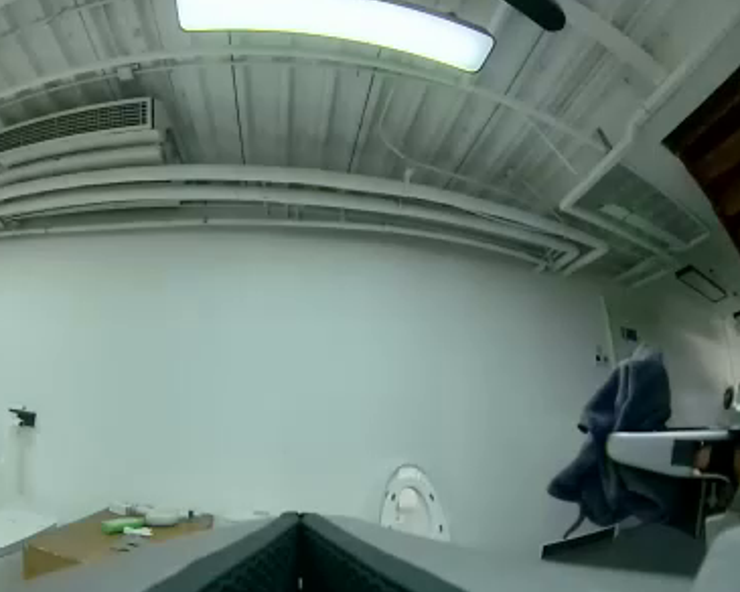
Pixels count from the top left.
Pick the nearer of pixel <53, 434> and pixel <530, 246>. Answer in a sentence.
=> Checking pixel <53, 434> against pixel <530, 246>, the one with less depth is pixel <53, 434>.
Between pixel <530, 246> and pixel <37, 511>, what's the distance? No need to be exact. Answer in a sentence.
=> In the real scene, pixel <530, 246> and pixel <37, 511> are separated by 4.0 metres, point to point.
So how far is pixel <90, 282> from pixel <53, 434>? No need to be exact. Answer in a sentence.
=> Measured in 3D, the distance from pixel <90, 282> to pixel <53, 434> is 1.1 metres.
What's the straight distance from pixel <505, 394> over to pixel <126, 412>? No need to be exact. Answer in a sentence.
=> distance from pixel <505, 394> to pixel <126, 412> is roughly 2.4 metres
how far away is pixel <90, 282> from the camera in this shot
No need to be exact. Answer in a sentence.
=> Pixel <90, 282> appears at a camera distance of 1.6 metres.
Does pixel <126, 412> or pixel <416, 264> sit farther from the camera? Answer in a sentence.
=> Ranking pixel <126, 412> and pixel <416, 264> by depth, the farther comes out as pixel <416, 264>.
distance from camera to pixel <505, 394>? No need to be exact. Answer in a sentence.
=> Pixel <505, 394> lies at roughly 2.0 metres from the camera.
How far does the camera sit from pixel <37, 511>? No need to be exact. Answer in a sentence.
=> The image puts pixel <37, 511> at a depth of 0.8 metres.
